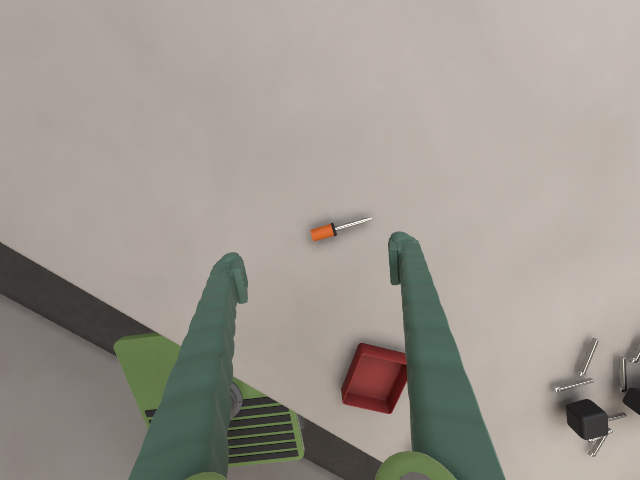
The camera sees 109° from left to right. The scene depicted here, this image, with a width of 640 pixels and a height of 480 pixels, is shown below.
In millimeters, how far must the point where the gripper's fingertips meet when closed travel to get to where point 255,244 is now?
220

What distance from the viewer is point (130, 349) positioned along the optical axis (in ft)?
2.34

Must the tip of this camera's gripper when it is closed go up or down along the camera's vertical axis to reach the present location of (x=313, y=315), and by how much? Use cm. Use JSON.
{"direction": "down", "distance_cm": 12.9}

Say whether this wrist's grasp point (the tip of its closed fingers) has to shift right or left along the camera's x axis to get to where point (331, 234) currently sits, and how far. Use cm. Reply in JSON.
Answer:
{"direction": "right", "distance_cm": 2.3}

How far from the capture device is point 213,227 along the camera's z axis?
1.350ft

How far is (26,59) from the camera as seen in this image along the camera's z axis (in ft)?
1.13

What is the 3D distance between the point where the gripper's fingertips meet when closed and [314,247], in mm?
190

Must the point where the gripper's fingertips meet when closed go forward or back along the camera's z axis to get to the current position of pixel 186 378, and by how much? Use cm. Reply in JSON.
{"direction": "back", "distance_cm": 14.8}

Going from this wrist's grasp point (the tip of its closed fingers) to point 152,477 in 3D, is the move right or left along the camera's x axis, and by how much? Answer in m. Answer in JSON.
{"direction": "left", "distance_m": 0.037}

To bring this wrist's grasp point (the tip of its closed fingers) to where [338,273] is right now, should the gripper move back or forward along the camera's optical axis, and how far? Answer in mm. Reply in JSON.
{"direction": "forward", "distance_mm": 203}

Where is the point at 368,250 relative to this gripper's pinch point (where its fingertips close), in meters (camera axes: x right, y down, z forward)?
(0.093, -0.002, 0.192)

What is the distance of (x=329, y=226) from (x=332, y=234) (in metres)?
0.01

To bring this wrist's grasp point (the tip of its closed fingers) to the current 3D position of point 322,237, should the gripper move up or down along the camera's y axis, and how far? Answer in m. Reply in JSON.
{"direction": "up", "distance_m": 0.025}

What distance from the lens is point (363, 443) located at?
1.797 feet

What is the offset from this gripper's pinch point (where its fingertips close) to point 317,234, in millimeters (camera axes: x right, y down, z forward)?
(-1, -30, 161)

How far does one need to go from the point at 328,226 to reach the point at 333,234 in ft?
0.05

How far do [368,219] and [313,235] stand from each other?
0.10 metres

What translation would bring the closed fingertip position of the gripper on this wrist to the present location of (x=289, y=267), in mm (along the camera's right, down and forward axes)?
(-54, 31, 199)

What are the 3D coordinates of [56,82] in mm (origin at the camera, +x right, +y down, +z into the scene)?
(-402, -240, 352)

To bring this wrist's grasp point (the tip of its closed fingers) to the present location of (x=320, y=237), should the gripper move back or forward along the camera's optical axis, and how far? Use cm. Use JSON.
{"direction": "forward", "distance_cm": 16.3}
